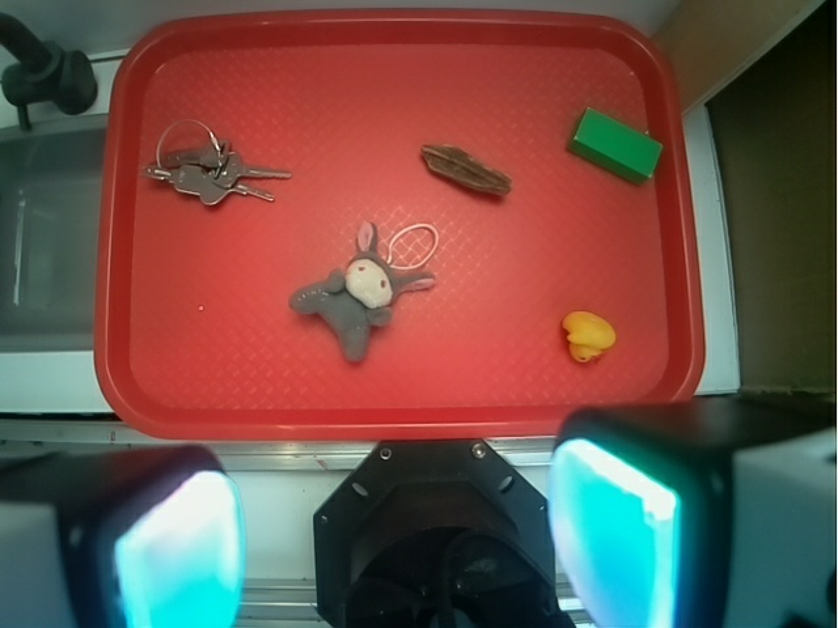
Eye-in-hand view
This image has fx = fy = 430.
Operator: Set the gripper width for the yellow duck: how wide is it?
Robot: About 1.0 inches.
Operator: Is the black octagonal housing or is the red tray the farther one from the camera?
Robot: The red tray.
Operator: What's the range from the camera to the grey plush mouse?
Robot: About 8.3 inches.
